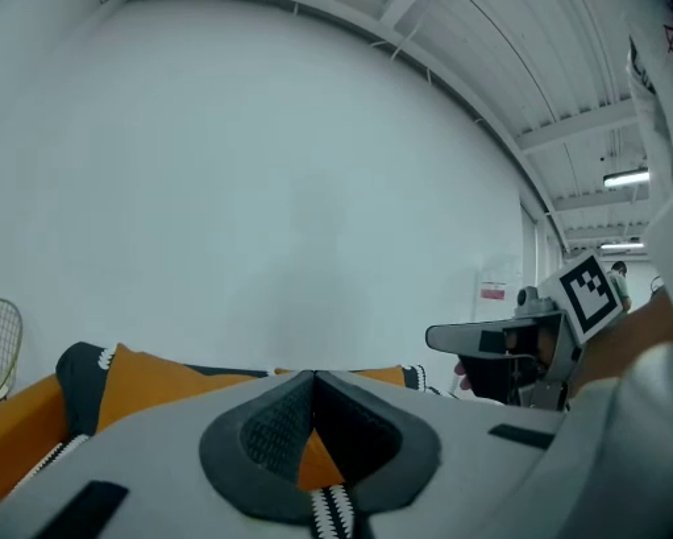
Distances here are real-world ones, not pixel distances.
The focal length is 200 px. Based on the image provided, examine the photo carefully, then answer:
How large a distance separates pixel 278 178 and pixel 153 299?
635 mm

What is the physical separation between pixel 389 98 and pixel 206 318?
152.3cm

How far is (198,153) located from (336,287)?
0.753m

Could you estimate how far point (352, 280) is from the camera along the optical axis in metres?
0.831

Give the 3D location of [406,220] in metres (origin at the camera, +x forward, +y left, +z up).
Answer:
(0.984, -0.356, 0.246)

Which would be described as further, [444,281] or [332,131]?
[444,281]

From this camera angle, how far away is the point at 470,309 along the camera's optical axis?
1.237 metres

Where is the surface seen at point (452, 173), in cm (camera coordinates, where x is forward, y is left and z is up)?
(121.2, -80.3, 65.1)

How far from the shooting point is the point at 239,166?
64.1cm

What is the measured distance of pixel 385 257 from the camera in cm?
91.3

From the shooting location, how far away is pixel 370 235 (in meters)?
0.881

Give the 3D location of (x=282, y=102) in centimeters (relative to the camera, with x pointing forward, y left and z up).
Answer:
(71.9, 22.2, 75.9)

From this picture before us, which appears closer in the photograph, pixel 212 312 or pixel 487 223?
pixel 212 312

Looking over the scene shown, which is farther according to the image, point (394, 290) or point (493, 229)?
point (493, 229)

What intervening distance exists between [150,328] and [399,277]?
104.6cm

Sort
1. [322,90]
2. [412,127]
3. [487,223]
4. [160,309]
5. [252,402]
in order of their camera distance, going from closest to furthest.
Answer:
[252,402] → [160,309] → [322,90] → [412,127] → [487,223]

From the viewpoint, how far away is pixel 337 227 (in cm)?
81.1

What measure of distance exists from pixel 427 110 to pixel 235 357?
6.149 ft

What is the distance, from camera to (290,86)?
28.99 inches

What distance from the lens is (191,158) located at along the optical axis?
561 mm

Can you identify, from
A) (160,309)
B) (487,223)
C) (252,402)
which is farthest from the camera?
(487,223)

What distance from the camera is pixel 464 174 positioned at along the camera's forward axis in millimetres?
1286

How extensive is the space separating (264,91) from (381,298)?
109.0 centimetres
